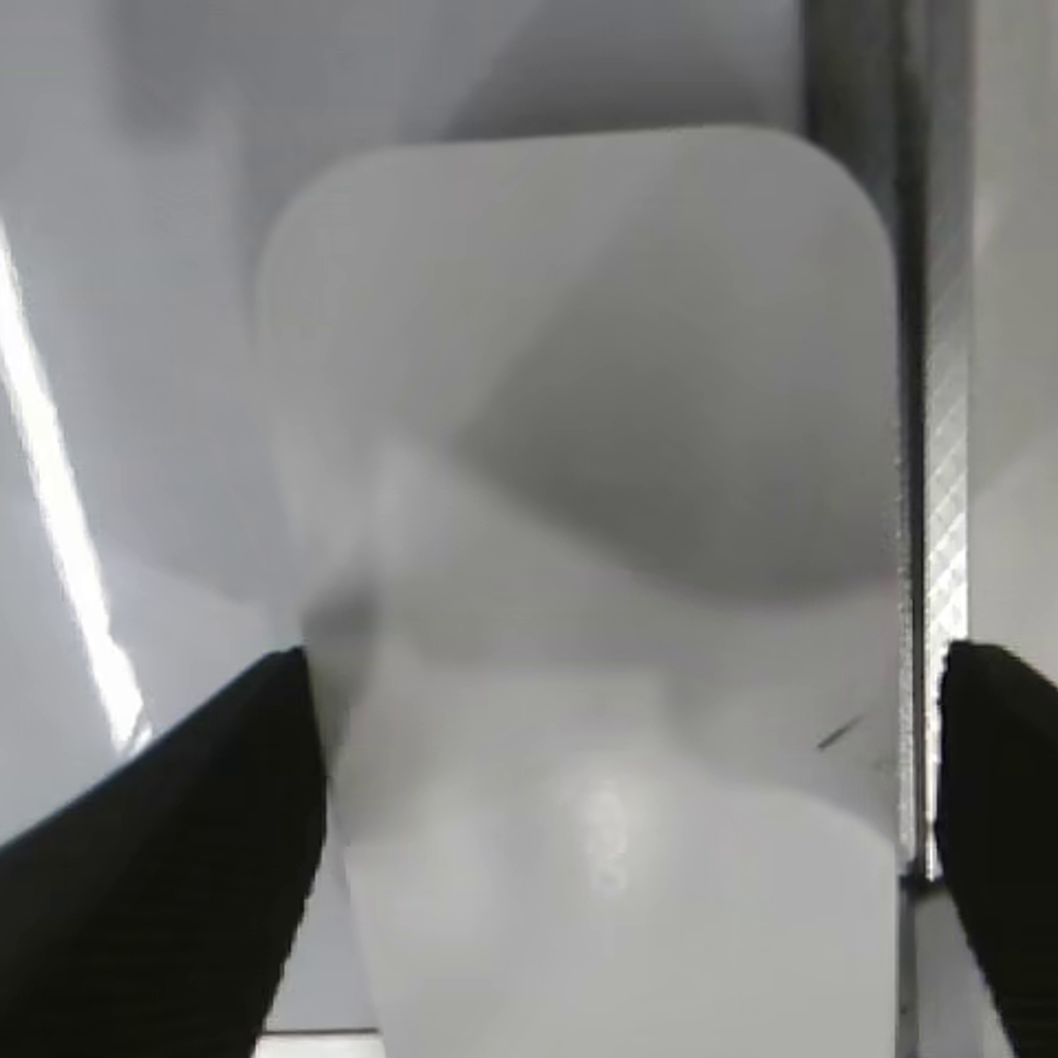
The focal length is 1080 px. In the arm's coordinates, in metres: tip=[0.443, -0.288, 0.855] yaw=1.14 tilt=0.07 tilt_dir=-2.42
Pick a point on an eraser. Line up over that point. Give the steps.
Eraser: at (591, 554)
Spot straight below the gripper: (627, 715)
Gap right in the picture ≈ -0.003 m
Gap up in the picture ≈ 0.024 m
Picture right, in the arm's axes = (cos(yaw), sin(yaw)) = (cos(1.14), sin(1.14)) = (0.418, 0.909)
Picture up, in the arm's axes = (-sin(yaw), cos(yaw)) = (-0.909, 0.418)
Move = gap right * picture right + gap up * picture up = -0.003 * (0.418, 0.909) + 0.024 * (-0.909, 0.418) = (-0.023, 0.007) m
Target = tip + move = (0.443, -0.288) + (-0.023, 0.007) = (0.420, -0.281) m
Length of the move = sqrt((-0.023)^2 + 0.007^2) = 0.024 m
Lined up before the move (within 0.02 m)? 0.024 >= 0.02, so no
